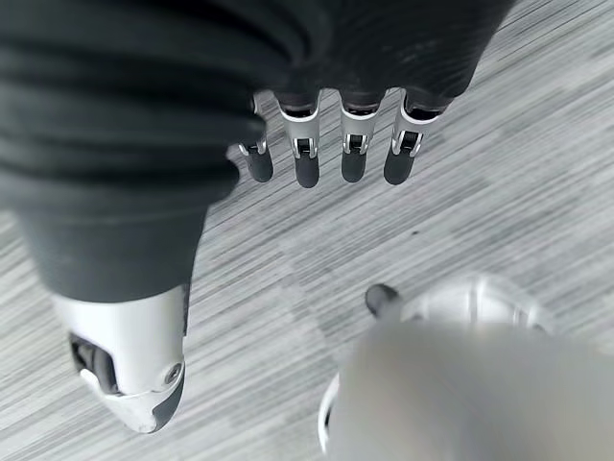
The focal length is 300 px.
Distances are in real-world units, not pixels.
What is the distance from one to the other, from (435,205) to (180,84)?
25.75 inches

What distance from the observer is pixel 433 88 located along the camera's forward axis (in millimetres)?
73

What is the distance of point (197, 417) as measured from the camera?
66.3cm

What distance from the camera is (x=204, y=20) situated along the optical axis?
0.043 m

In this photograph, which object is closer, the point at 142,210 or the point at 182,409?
the point at 142,210

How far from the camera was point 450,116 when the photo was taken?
0.641 meters

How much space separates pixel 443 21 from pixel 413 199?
0.623m

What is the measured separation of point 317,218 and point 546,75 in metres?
0.541

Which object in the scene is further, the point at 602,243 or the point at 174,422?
the point at 174,422

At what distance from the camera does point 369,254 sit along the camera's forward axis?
0.633 m

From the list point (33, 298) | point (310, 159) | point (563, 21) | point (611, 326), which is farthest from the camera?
point (33, 298)

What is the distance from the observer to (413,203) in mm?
630

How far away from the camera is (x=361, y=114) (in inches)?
4.89

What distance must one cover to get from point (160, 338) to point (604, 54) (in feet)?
3.045

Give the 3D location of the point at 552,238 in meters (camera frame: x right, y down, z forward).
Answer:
(0.484, -0.009, 0.565)

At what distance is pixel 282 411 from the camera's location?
2.048 ft

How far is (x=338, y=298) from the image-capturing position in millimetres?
635

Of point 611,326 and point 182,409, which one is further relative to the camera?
point 182,409

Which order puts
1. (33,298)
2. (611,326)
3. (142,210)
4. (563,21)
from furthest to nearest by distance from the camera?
(33,298) > (563,21) > (611,326) > (142,210)

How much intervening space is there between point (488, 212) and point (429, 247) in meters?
0.129

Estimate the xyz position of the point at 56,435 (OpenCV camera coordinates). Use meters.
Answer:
(-0.574, 0.468, 0.738)

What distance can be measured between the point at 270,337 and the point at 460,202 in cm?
47.9

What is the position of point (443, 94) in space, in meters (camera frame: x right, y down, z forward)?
(0.039, -0.038, 0.078)
